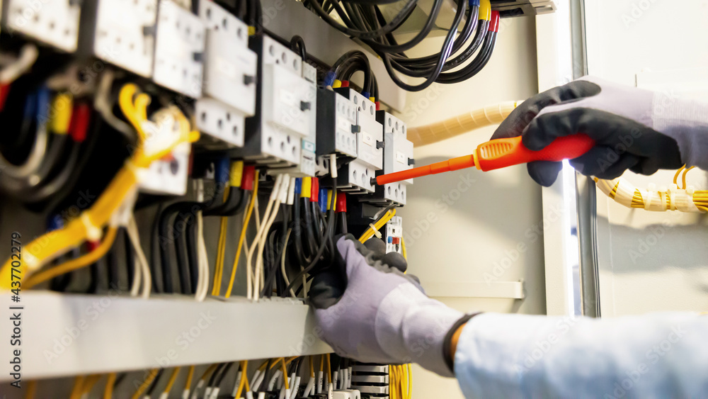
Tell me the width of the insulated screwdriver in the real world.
1.0 inches
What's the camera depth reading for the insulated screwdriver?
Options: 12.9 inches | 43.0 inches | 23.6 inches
23.6 inches
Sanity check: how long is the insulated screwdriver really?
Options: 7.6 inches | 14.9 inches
7.6 inches
